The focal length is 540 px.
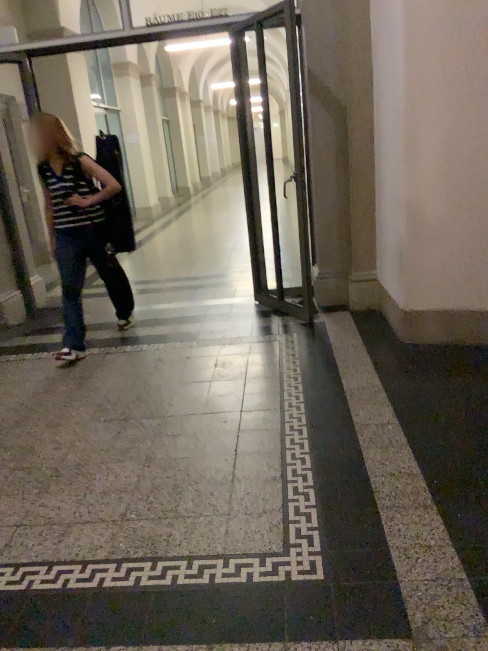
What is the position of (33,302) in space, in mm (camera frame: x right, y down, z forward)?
(-1765, -132, 4582)

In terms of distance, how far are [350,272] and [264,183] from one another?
1.05 metres

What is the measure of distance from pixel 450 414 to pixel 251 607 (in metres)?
1.36

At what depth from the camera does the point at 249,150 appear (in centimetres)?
440

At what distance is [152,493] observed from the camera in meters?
2.17

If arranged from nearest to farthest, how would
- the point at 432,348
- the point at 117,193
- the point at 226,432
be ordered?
1. the point at 226,432
2. the point at 432,348
3. the point at 117,193

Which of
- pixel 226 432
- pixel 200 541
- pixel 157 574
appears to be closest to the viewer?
pixel 157 574

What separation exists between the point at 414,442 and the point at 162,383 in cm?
147

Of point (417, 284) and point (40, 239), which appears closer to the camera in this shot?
point (417, 284)

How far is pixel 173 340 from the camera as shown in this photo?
3.86 metres

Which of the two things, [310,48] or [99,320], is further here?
[99,320]

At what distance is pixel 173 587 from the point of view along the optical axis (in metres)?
1.69

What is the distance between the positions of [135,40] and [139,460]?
10.8ft

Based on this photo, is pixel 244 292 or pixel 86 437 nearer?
pixel 86 437

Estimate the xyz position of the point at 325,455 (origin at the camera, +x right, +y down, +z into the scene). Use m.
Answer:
(0.35, 0.58, 2.31)

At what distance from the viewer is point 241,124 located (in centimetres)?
441

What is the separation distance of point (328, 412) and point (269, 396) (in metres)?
0.35

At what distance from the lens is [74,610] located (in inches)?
64.7

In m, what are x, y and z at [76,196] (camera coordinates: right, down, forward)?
(-1.16, -0.85, 3.79)

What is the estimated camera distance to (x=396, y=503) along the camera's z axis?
1.95m

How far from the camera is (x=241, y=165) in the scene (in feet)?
14.6

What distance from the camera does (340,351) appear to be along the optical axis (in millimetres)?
3365

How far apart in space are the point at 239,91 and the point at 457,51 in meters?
1.96
